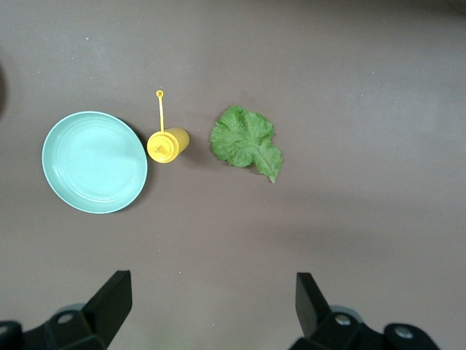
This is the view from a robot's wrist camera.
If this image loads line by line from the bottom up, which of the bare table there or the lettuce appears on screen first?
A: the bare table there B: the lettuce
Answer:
A: the bare table there
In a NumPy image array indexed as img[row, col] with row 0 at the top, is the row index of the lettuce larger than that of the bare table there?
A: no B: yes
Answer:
A: no
